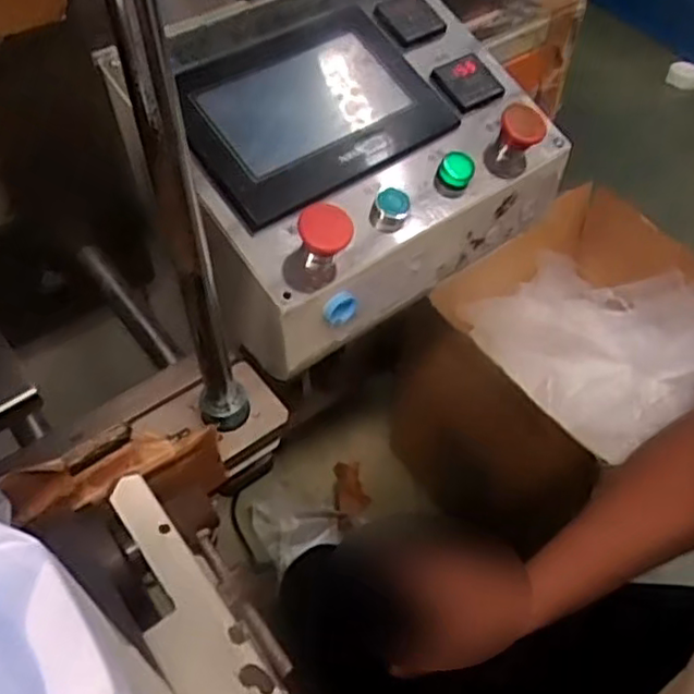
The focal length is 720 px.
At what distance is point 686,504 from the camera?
1.447 ft

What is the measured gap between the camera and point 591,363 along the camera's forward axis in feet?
3.086

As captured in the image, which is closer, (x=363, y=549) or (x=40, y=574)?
(x=40, y=574)

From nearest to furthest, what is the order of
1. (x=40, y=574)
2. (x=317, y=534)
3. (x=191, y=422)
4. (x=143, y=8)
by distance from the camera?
1. (x=40, y=574)
2. (x=143, y=8)
3. (x=191, y=422)
4. (x=317, y=534)

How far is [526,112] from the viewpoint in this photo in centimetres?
57.5

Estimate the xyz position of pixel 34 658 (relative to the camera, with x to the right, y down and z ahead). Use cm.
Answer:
(-8.1, 8.1, 19.5)

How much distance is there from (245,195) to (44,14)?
307 millimetres

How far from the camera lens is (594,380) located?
36.47 inches

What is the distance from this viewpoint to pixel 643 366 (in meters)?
0.947

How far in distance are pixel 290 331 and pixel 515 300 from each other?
0.671 m

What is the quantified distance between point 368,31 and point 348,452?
0.846 meters

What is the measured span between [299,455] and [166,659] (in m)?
0.994

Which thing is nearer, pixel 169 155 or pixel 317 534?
pixel 169 155

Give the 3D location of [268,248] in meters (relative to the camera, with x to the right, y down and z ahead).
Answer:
(-0.058, -0.073, 0.533)

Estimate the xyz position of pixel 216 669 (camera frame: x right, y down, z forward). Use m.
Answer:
(-0.056, 0.139, 0.320)

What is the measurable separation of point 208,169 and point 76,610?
0.382m

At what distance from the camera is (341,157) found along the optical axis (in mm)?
559

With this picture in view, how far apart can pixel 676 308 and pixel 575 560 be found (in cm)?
60.9

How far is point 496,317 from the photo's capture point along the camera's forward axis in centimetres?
108.6

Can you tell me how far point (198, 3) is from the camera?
645 mm

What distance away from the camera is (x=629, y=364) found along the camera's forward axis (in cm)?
94.6

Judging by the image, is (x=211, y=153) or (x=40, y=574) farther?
(x=211, y=153)

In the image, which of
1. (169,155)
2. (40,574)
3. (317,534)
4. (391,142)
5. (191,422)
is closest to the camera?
(40,574)
